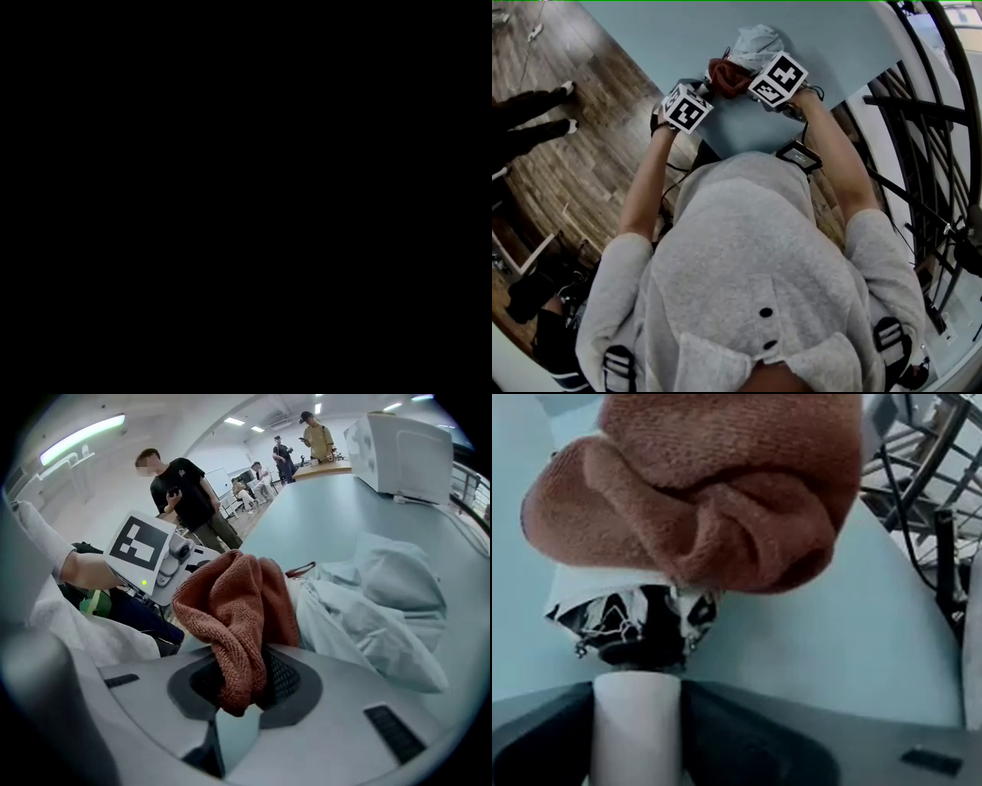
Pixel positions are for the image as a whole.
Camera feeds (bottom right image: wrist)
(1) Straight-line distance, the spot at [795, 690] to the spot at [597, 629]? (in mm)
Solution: 104
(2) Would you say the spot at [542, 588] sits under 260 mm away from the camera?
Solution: yes
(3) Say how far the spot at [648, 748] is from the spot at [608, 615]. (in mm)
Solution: 48
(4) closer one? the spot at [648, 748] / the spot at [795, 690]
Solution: spot at [648, 748]
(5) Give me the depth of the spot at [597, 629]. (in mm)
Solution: 86
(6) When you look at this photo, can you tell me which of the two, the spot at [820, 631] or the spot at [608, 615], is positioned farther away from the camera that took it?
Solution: spot at [820, 631]
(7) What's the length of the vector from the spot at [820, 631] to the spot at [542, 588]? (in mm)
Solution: 166
